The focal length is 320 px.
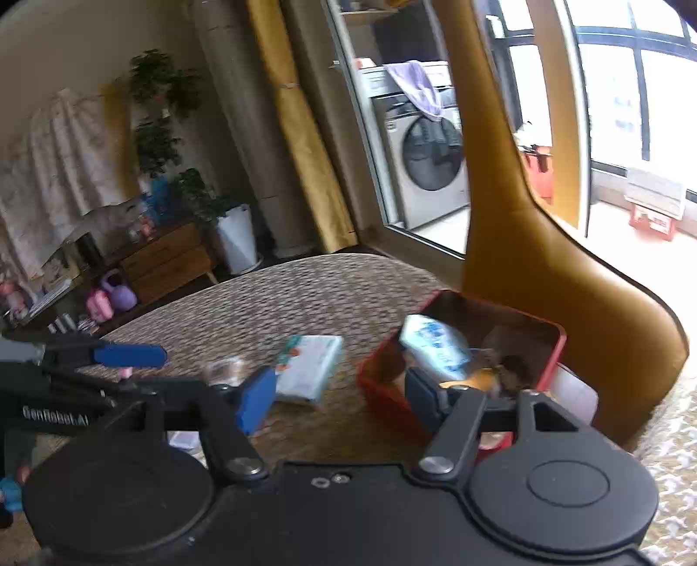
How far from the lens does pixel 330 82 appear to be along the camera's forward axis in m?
1.327

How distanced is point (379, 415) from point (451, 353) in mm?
113

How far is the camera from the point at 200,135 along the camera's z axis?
1597 millimetres

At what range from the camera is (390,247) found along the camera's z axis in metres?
1.690

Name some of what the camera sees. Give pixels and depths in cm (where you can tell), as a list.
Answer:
- packet (436, 346): 36.6 cm
- tissue pack (309, 366): 43.2 cm
- yellow toy (473, 379)

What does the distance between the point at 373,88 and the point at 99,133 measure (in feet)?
5.324

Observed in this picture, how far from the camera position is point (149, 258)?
5.228 ft

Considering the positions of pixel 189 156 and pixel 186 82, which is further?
pixel 189 156

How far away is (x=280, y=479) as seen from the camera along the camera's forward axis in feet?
0.175

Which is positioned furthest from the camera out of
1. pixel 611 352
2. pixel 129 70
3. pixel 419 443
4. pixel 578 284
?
pixel 129 70

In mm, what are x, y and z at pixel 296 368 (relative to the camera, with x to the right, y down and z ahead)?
(-64, 98, 435)

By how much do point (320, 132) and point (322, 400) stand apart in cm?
151.0

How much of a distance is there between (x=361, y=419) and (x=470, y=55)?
702 millimetres

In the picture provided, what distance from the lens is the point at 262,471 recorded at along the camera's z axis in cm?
5.4

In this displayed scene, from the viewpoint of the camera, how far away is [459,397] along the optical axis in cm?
9.1

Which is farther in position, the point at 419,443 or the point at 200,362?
the point at 200,362

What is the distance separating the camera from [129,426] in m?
0.065

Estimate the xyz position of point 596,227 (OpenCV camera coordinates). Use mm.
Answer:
(1531, -416, 1478)
